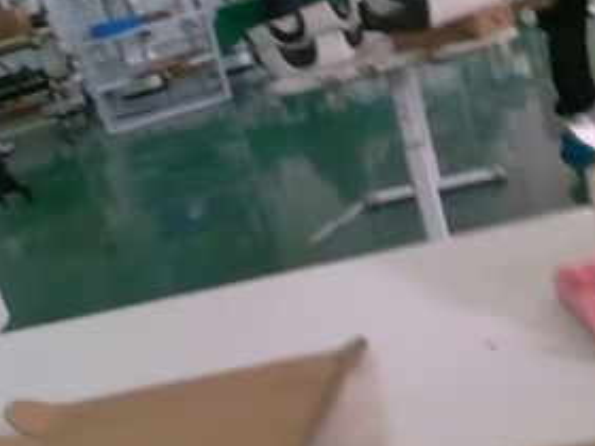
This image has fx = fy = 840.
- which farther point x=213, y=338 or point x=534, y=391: point x=213, y=338
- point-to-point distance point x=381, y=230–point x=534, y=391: 91.0 inches
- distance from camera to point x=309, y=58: 80.8 inches
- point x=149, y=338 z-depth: 32.1 inches
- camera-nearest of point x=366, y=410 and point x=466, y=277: point x=366, y=410
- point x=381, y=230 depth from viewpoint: 111.9 inches
